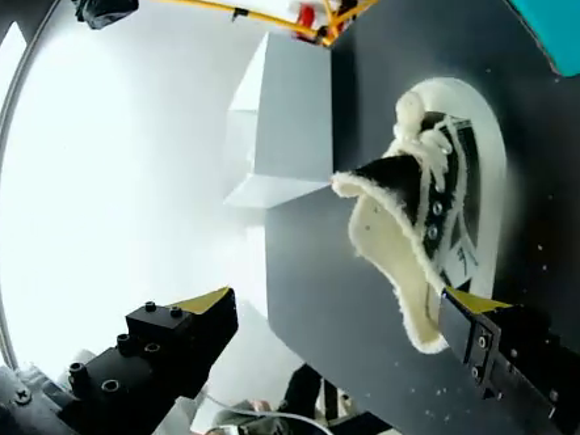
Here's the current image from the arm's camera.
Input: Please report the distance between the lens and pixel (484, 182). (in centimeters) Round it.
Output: 18 centimeters
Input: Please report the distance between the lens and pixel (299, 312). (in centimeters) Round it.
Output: 59 centimeters
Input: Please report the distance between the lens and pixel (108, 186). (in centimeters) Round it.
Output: 139 centimeters
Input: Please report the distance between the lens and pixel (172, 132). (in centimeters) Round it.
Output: 154 centimeters
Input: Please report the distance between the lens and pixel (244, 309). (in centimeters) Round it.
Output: 165 centimeters
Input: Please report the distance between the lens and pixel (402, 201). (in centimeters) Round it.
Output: 16 centimeters
